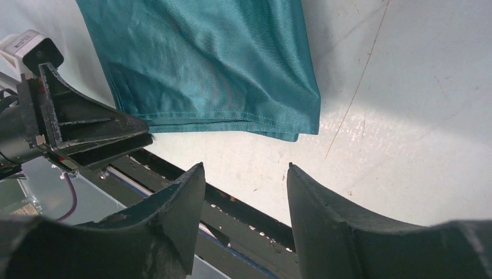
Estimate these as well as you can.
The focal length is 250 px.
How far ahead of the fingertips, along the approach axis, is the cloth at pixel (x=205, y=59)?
Roughly 4.3 in ahead of the tips.
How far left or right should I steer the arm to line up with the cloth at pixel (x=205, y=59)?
Probably 1.4 in left.
